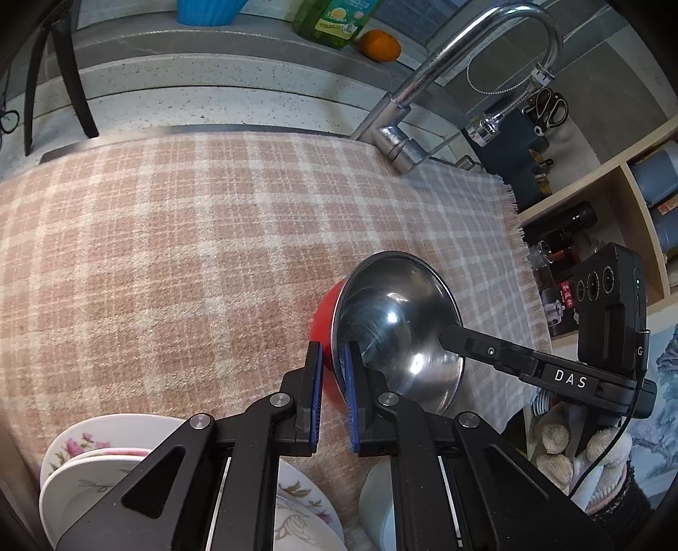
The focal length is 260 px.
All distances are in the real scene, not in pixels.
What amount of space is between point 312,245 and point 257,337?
8.4 centimetres

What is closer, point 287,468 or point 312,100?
point 287,468

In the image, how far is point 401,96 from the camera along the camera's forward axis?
0.757ft

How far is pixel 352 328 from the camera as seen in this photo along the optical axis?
164mm

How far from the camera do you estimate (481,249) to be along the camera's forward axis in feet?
1.17

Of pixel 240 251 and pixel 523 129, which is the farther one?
pixel 523 129

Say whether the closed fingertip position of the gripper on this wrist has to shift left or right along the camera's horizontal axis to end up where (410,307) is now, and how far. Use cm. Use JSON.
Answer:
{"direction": "right", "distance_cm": 5.5}

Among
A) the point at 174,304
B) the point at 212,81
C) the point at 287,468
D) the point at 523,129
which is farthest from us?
the point at 523,129

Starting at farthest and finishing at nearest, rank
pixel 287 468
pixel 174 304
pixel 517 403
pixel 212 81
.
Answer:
pixel 517 403, pixel 212 81, pixel 174 304, pixel 287 468

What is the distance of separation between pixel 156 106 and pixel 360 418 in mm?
360

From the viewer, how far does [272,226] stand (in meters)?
0.19

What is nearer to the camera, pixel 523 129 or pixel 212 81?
pixel 212 81

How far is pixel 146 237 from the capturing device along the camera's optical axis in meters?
0.14

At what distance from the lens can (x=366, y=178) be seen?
0.27 metres

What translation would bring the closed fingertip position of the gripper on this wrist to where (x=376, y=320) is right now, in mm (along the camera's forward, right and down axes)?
(45, 29, -8)

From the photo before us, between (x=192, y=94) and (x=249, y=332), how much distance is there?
0.31 meters

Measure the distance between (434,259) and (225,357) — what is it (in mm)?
238

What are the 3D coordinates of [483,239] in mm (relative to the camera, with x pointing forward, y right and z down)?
(370, 242, -68)

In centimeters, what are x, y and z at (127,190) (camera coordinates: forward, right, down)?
(14.1, -15.5, -6.9)

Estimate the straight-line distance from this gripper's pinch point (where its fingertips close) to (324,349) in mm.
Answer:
11

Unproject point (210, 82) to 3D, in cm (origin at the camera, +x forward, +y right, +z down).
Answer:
(24.4, -16.6, -26.7)

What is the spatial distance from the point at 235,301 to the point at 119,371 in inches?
3.62

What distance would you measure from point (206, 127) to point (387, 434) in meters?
0.31

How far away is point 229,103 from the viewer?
0.26 metres

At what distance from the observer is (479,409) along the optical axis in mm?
250

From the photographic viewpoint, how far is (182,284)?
0.15m

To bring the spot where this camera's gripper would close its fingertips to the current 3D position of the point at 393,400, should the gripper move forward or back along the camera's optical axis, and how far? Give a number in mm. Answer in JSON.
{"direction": "back", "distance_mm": 53}
